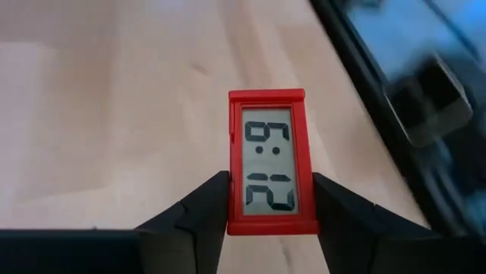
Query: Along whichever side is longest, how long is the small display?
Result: 6.4 cm
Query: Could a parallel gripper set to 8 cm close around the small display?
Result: Yes
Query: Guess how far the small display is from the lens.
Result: 10.5 cm
